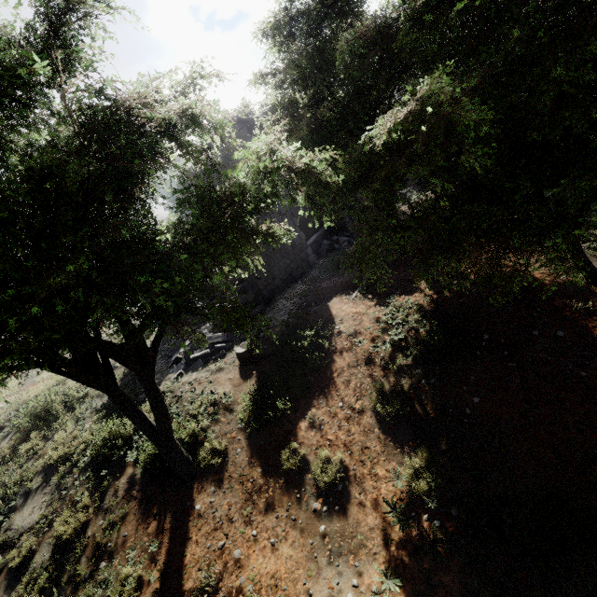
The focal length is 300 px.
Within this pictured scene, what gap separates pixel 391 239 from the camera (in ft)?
17.6

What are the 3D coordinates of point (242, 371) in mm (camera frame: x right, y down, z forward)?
(-1744, 2263, 9227)

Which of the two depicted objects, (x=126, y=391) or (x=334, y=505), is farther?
(x=126, y=391)

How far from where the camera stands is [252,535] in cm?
551

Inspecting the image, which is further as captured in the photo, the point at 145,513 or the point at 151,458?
the point at 151,458

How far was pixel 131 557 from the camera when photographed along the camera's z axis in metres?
5.88

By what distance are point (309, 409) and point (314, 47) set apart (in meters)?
8.59

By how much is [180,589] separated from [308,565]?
7.71ft

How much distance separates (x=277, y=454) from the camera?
6547 millimetres

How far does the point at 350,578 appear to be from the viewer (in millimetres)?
4551

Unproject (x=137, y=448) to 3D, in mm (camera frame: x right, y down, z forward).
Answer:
(-4254, 3958, 7891)

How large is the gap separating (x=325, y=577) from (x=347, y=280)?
853 cm

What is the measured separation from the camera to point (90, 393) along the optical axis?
11.2m

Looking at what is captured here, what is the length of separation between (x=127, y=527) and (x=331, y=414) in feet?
16.3

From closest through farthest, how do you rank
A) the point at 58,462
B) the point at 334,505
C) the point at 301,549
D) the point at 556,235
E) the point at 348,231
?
the point at 556,235 < the point at 301,549 < the point at 334,505 < the point at 58,462 < the point at 348,231

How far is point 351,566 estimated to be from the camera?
4703 millimetres

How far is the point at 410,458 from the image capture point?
5738mm

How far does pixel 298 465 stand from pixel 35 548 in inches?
246

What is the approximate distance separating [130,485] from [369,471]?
5629 mm

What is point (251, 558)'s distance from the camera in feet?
17.3

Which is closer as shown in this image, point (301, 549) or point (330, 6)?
point (301, 549)

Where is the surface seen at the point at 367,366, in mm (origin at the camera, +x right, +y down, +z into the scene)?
(1768, 1744, 7699)

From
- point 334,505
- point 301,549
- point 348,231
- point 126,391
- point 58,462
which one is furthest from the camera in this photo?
point 348,231
